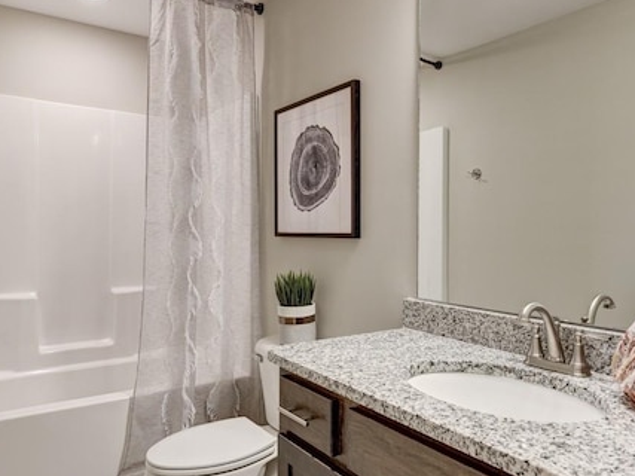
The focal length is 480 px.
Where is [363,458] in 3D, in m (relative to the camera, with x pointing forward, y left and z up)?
(1.04, -0.10, -0.47)

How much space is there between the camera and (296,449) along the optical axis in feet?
4.12

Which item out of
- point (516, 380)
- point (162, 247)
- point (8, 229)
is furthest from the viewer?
point (8, 229)

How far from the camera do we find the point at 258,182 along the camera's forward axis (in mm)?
2488

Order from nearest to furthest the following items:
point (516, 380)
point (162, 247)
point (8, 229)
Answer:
point (516, 380) < point (162, 247) < point (8, 229)

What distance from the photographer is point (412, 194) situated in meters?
1.68

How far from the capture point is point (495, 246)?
143 centimetres

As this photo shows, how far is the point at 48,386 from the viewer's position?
2.69m

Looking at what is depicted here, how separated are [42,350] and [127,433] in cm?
95

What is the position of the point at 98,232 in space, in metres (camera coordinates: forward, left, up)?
(2.94, 1.33, 0.03)

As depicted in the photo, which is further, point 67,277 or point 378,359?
point 67,277

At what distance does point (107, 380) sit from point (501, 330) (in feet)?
7.86

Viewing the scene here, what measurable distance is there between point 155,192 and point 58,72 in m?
1.31

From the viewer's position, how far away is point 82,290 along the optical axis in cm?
288

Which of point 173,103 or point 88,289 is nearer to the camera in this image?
point 173,103

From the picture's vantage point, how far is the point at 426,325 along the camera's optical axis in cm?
160

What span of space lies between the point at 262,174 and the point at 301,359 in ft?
4.72

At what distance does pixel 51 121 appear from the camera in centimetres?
277

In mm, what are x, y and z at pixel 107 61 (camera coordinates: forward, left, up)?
(2983, 1296, 1088)

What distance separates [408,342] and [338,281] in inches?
24.7

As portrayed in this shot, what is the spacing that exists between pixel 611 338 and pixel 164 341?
1.73m

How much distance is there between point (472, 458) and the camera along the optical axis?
808mm

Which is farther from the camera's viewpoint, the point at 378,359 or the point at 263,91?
the point at 263,91
